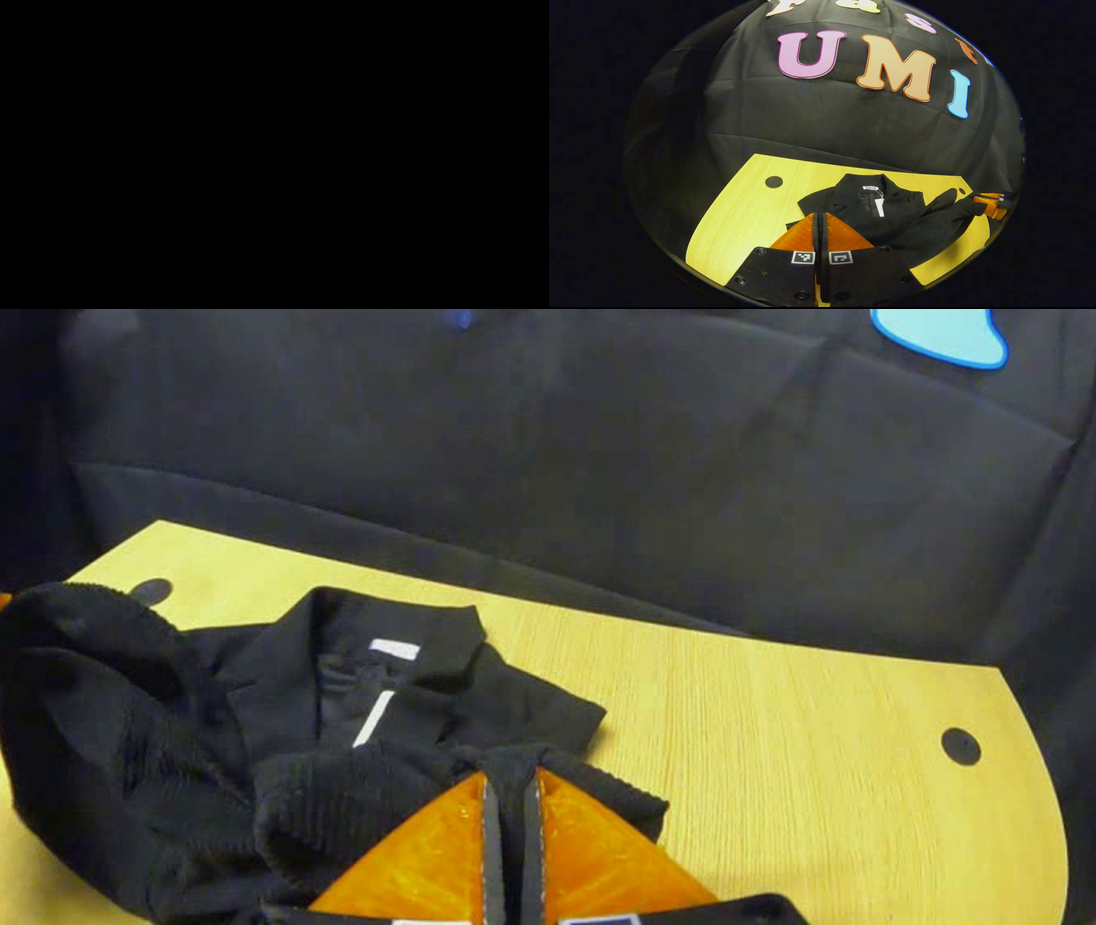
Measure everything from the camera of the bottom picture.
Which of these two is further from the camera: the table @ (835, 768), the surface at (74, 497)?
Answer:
surface at (74, 497)
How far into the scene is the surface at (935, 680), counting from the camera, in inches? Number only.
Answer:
16.8
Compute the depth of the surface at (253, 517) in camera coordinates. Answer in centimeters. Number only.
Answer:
71.7
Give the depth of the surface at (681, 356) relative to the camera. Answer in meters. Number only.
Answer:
0.456
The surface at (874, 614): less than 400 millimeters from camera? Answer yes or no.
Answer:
no
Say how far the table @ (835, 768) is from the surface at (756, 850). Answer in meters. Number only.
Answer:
0.107
